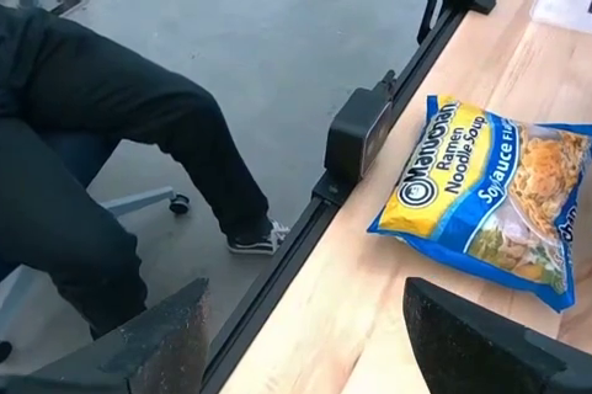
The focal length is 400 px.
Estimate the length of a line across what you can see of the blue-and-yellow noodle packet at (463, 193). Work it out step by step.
Physical size ~ 11.3 cm
Edges: (399, 180), (575, 216)
Size in pixels = sqrt((575 - 399)**2 + (216 - 180)**2) = 180 px
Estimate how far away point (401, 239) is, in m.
0.241
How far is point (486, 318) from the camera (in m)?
0.079
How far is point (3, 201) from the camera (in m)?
0.492
